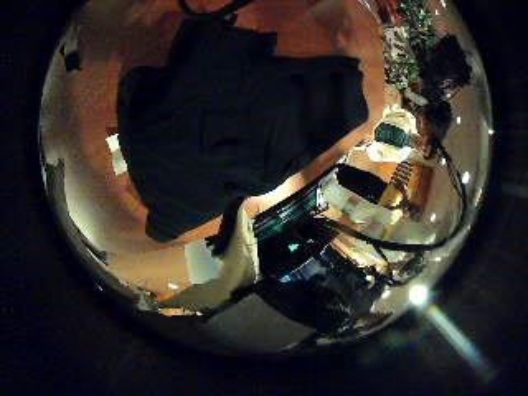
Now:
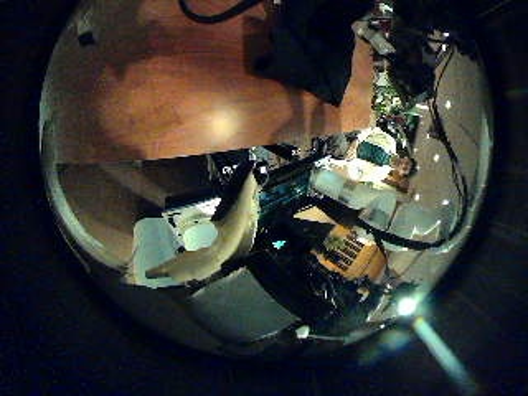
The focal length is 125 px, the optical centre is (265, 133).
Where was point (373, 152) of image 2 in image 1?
[392, 133]
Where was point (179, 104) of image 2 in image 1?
hidden
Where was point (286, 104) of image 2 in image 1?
hidden
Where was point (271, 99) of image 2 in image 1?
hidden
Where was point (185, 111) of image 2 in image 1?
hidden
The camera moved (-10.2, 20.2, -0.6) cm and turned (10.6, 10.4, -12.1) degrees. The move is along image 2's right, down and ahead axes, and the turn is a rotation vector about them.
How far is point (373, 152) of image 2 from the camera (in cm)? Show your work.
Same point in image 1: (392, 133)
Lens distortion: too large to triangulate
Estimated depth: about 93.8 cm
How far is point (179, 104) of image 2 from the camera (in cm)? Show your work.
Same point in image 1: hidden, so can't triangulate
Estimated depth: about 13.1 cm
